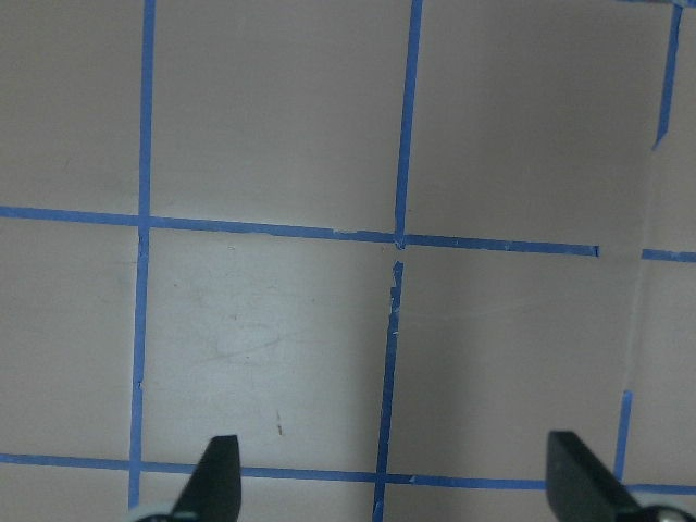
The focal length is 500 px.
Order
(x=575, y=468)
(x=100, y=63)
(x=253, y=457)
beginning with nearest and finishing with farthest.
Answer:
(x=575, y=468) → (x=100, y=63) → (x=253, y=457)

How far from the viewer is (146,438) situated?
488mm

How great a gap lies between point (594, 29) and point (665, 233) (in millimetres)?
203

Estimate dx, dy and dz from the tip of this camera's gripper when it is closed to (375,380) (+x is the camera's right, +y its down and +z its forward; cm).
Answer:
(1.2, 5.6, 32.9)

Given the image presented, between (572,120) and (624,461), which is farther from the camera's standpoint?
(624,461)

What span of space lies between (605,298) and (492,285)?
0.112m

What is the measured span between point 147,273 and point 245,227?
0.101 metres

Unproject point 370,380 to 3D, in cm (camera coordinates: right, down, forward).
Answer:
(1.9, 11.4, 48.9)

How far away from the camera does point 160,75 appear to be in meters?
0.455

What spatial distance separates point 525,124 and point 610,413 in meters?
0.297

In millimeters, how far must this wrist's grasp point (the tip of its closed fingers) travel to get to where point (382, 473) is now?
371

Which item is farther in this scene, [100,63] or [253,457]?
[253,457]

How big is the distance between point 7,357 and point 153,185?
21.6 cm

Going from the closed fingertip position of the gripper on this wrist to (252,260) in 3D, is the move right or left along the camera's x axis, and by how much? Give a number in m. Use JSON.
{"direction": "left", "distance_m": 0.105}

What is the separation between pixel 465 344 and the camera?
0.489 m

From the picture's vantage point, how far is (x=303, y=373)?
0.487m

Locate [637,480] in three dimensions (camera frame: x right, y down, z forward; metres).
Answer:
(0.291, 0.220, 0.509)

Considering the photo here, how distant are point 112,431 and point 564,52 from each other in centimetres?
55.7

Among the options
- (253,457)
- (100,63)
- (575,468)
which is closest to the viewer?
(575,468)

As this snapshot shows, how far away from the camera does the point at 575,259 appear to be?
484 mm

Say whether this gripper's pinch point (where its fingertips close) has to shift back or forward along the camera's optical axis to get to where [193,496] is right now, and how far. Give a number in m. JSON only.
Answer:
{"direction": "back", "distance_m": 0.047}

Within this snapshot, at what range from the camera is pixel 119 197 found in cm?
46.4

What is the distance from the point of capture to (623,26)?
464 millimetres

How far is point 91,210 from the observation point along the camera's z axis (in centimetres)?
46.5

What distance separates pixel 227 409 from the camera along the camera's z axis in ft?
1.599

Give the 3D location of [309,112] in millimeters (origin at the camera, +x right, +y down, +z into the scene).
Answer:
(-38, -138, 463)

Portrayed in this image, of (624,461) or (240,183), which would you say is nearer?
(240,183)
